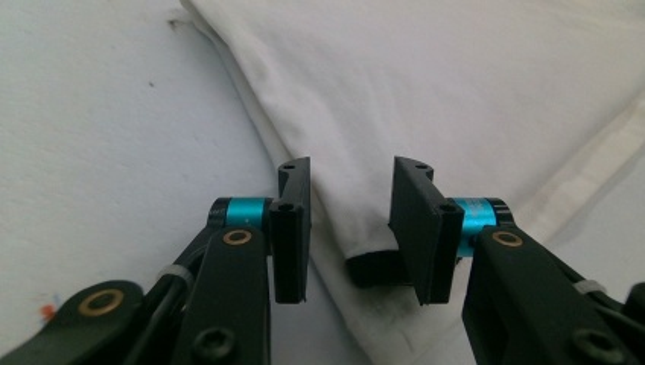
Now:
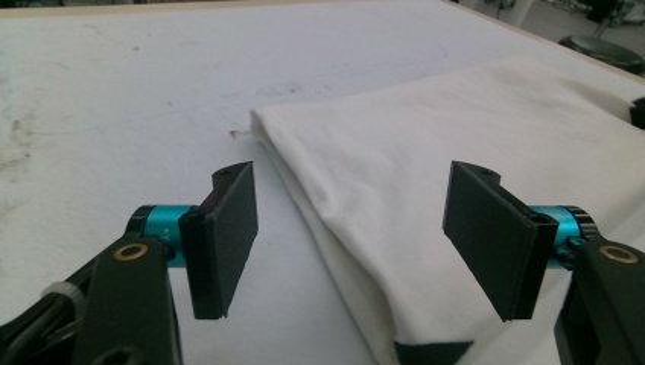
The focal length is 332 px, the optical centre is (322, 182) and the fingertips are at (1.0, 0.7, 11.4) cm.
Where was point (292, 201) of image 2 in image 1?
[250, 120]
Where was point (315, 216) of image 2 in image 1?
[279, 144]
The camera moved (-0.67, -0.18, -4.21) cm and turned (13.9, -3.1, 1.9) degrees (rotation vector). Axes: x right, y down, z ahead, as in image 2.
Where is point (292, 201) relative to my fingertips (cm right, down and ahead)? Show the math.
Same point in image 1: (250, 120)
Lens distortion: small
Without the rotation = (250, 120) rotated by (-13.9, 3.1, -1.9) degrees = (269, 204)
Parallax in x = 269 − 292 = -23 px
Pixels from centre = 269 − 322 = -53 px
Depth = (focal length × move right − pixels from centre × move ahead) / parallax = (332 × (-0.67) − (-53) × (-4.21)) / (-23) = (-222.44 − 223.13) / (-23) = -445.57 / (-23) = 19.4 cm
Right of the camera = (x − centre x) × depth / focal length = (292 − 322) × 19.4 / 332 = -1.8 cm
Down from the camera = (y − centre y) × depth / focal length = (201 − 182) × 19.4 / 332 = 1.1 cm
Offset = (right, down, depth) − fingertips = (-1.8, 1.1, 19.4) − (1.0, 0.7, 11.4) = (-2.8, 0.4, 8.0) cm
Would the fingertips close on that exact spot? no
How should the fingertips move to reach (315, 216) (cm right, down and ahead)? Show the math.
Same point in image 1: (279, 144)
Lens distortion: small
Without the rotation = (279, 144) rotated by (-13.9, 3.1, -1.9) degrees = (297, 226)
Parallax in x = 297 − 315 = -18 px
Pixels from centre = 297 − 322 = -25 px
Depth = (focal length × move right − pixels from centre × move ahead) / parallax = (332 × (-0.67) − (-25) × (-4.21)) / (-18) = (-222.44 − 105.25) / (-18) = -327.69 / (-18) = 18.2 cm
Right of the camera = (x − centre x) × depth / focal length = (315 − 322) × 18.2 / 332 = -0.4 cm
Down from the camera = (y − centre y) × depth / focal length = (216 − 182) × 18.2 / 332 = 1.9 cm
Offset = (right, down, depth) − fingertips = (-0.4, 1.9, 18.2) − (1.0, 0.7, 11.4) = (-1.4, 1.2, 6.8) cm
Would the fingertips close on that exact spot? no
